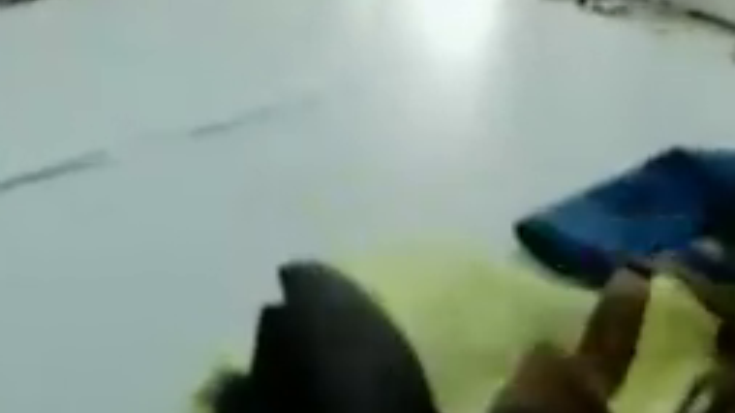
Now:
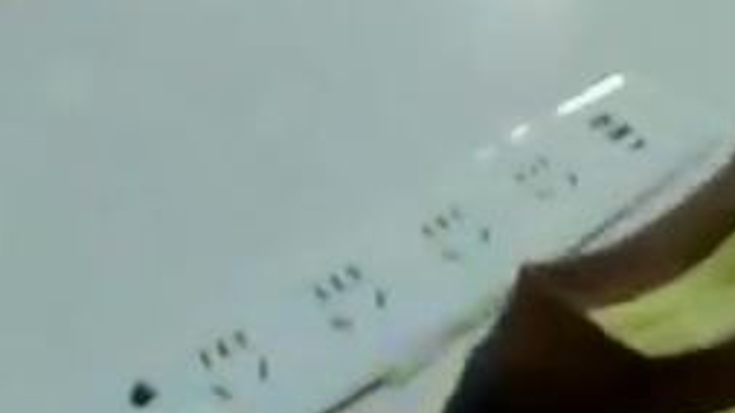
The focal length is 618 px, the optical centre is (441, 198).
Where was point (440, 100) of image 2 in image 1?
[198, 79]
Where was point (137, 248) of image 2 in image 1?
[30, 117]
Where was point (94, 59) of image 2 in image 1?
[31, 52]
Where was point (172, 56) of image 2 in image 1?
[76, 54]
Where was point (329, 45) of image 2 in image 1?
[160, 56]
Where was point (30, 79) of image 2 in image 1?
out of view
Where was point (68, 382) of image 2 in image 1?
out of view
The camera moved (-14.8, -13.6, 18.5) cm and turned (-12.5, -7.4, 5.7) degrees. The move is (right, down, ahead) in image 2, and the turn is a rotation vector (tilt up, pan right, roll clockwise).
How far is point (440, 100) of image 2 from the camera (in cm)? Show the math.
Match in image 1: (198, 79)
Lens distortion: too large to triangulate
Depth by eye ≈ 26.8 cm
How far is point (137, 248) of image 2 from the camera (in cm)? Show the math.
Match in image 1: (30, 117)
Lens distortion: too large to triangulate
Depth by eye ≈ 21.2 cm
